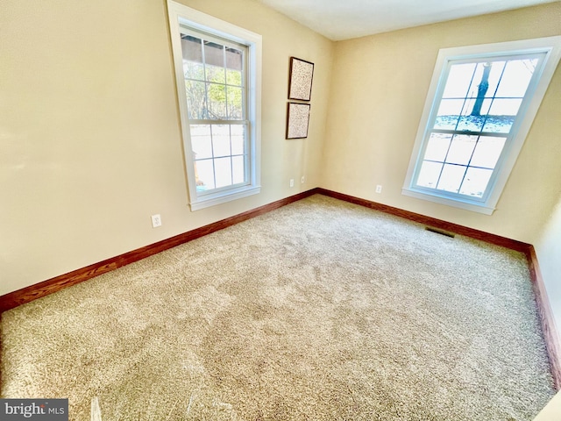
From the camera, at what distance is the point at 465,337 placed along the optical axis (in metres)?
1.43

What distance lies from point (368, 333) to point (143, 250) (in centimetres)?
198

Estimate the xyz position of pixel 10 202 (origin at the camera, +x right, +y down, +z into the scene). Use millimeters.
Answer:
(-1682, -52, 1389)

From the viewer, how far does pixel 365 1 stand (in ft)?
6.80

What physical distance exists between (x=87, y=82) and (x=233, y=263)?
5.57 feet

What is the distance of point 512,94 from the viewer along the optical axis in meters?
2.26

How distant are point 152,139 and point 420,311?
2.49 metres

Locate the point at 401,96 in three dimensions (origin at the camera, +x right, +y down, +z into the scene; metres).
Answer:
(1.56, -1.46, 2.87)

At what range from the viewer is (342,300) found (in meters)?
1.68

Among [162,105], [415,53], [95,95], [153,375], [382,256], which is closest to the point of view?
[153,375]

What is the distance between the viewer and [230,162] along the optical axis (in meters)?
2.60

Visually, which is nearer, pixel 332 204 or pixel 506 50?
pixel 506 50

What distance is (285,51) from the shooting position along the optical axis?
2619 mm

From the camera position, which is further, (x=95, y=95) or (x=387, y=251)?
(x=387, y=251)

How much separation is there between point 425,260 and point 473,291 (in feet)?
1.48

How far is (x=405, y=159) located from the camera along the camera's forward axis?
9.89 feet

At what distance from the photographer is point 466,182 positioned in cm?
269

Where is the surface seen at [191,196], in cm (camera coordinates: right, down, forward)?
(-90, -15, 226)

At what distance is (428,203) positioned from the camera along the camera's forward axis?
9.68 ft

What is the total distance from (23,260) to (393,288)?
8.85 feet

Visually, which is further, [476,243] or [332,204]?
[332,204]

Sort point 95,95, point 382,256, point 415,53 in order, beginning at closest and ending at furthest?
point 95,95 → point 382,256 → point 415,53

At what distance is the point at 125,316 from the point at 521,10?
4149 mm
